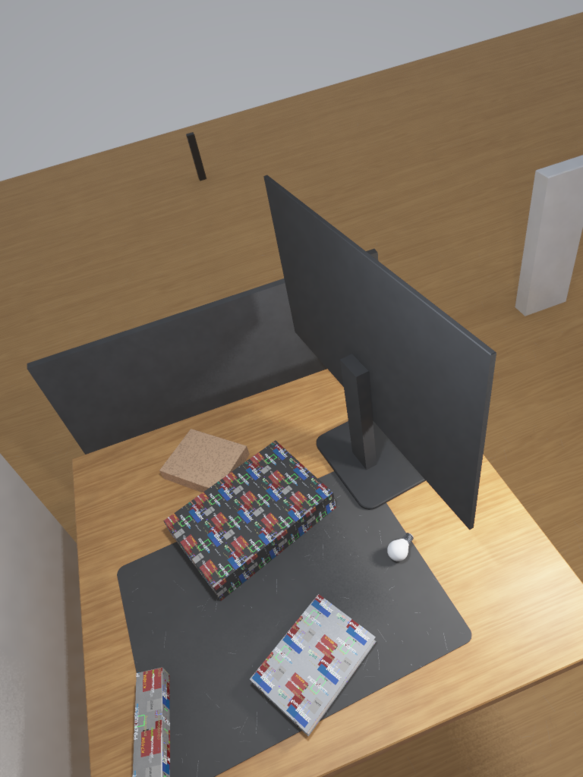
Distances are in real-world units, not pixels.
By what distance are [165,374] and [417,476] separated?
665 mm

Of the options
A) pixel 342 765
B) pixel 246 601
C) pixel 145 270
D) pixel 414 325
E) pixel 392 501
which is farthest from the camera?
pixel 145 270

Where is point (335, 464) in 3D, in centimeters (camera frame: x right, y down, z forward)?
(9.3, 16.0, 118.0)

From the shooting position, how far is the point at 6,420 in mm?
2554

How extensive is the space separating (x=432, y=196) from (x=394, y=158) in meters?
0.615

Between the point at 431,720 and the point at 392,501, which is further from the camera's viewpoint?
the point at 392,501

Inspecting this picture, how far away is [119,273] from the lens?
330.0cm

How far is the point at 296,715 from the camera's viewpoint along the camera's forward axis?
0.853 metres

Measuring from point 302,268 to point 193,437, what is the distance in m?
0.465

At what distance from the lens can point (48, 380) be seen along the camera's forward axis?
1.309 meters

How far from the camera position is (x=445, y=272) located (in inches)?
110.53

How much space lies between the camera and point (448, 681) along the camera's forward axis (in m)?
0.872

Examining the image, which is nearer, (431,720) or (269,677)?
(431,720)

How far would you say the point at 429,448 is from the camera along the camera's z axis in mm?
887

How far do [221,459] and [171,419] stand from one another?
35.0 cm

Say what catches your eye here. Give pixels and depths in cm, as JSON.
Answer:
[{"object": "box", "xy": [203, 460], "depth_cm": 121.9}]

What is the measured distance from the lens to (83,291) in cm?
322.3

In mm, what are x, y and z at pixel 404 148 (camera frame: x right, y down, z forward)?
(772, -1645, 3860)
